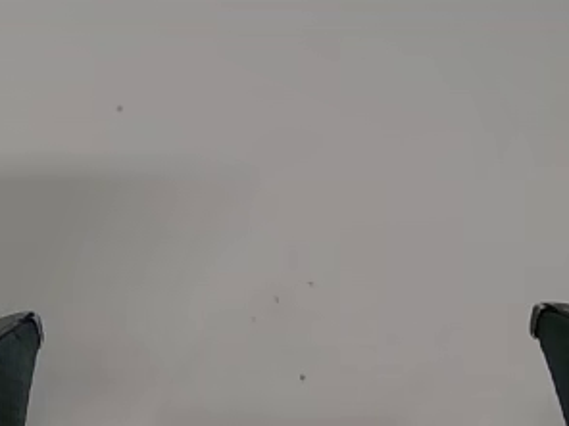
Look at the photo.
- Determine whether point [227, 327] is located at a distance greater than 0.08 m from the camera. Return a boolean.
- true
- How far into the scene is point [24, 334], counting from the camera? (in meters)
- 0.093 m
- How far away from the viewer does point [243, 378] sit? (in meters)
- 0.161 m
